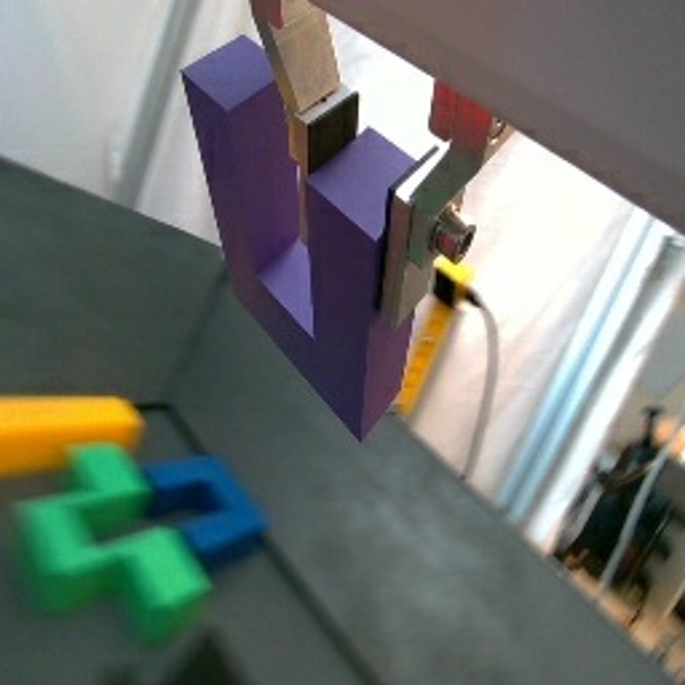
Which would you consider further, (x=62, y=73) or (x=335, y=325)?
(x=62, y=73)

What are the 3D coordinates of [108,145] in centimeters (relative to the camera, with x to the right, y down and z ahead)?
(-54.5, -36.1, 100.1)

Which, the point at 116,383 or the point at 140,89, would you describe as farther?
the point at 140,89

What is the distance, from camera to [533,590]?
1.470 feet

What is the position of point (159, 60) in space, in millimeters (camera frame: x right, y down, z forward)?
(-395, -482, 935)

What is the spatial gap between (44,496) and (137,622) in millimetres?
132

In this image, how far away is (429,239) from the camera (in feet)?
0.372

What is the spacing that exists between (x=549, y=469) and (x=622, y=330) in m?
0.150

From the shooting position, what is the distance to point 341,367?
0.176 m

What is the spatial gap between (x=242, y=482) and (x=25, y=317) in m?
0.275

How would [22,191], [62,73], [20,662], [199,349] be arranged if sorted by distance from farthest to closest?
[62,73] → [199,349] → [22,191] → [20,662]

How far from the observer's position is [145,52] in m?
0.980

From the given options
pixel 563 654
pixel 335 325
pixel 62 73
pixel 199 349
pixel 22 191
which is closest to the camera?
pixel 335 325

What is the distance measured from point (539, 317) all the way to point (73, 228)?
1.922 feet

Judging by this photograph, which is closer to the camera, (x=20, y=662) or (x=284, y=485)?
(x=20, y=662)

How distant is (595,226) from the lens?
20.17 inches

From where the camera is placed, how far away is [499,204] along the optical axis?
57.9 cm

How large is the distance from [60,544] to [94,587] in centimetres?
3.8

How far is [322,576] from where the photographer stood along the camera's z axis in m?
0.463

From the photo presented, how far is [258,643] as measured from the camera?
1.255ft

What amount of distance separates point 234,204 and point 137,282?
0.445 metres

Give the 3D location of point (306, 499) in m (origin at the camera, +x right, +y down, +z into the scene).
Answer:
(-0.034, 0.140, 0.509)

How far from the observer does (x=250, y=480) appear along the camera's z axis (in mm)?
525
